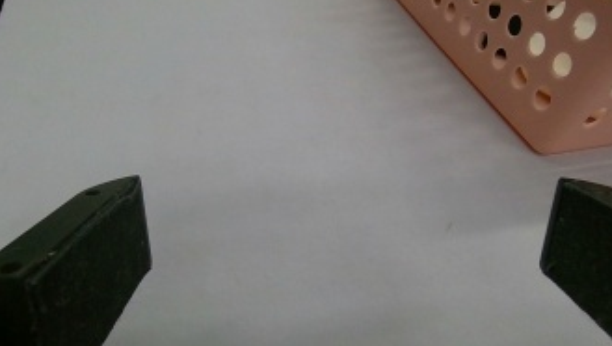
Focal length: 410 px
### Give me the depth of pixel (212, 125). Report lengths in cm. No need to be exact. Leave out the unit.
17

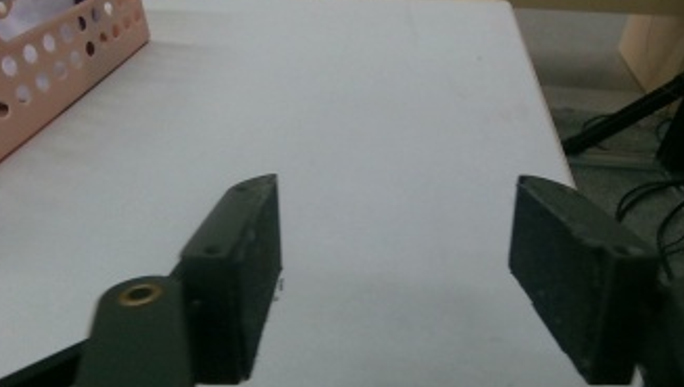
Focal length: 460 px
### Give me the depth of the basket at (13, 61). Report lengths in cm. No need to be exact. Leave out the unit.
23

